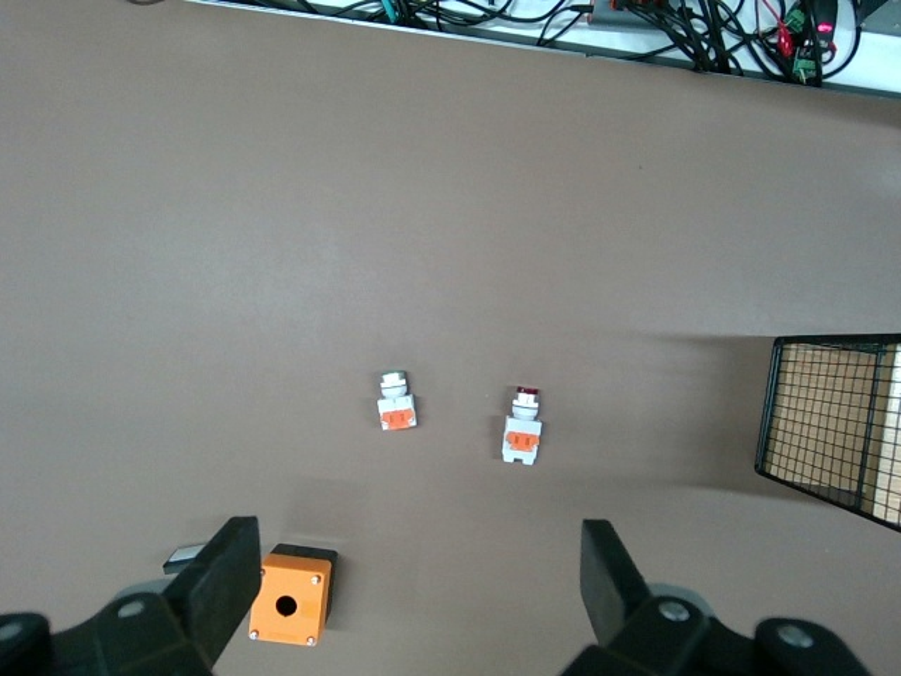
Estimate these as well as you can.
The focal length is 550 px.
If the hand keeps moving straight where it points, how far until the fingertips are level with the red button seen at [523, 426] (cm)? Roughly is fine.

Still 42cm.

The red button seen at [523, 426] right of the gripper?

yes

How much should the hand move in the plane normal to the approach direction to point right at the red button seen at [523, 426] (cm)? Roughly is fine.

You'd move 8cm to the right and 6cm down.

